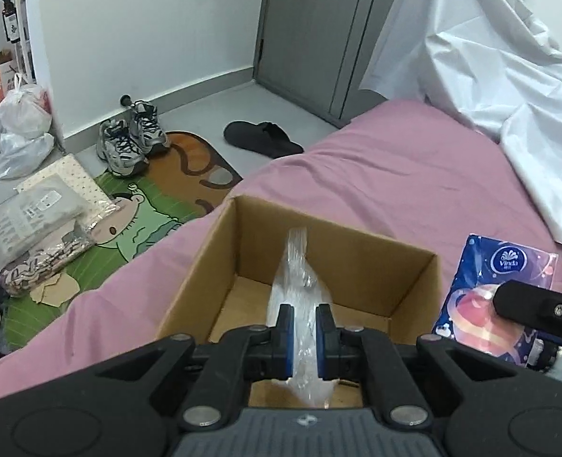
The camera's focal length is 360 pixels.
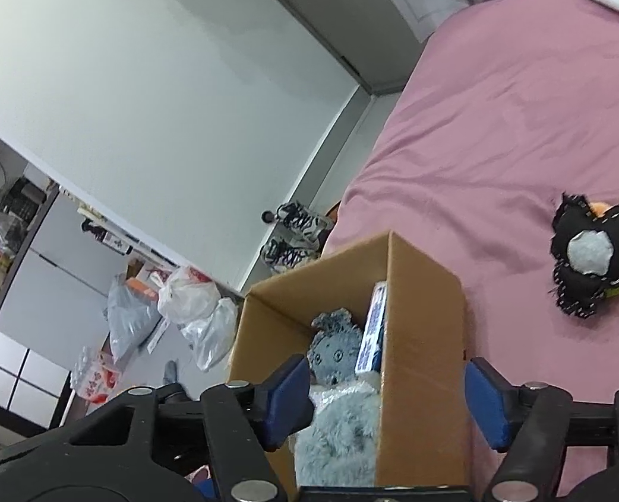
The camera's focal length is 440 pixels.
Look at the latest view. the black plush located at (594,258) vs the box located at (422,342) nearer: The black plush.
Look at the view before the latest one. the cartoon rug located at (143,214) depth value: 89 centimetres.
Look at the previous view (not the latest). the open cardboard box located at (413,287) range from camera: 24 centimetres.
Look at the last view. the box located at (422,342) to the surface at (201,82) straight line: 123 centimetres.
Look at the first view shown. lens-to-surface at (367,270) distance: 25 centimetres.
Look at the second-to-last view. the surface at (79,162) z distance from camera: 99 centimetres.
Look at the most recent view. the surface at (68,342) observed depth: 210 centimetres.
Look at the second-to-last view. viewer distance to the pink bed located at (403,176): 41 centimetres.
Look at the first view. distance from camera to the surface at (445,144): 48 centimetres.
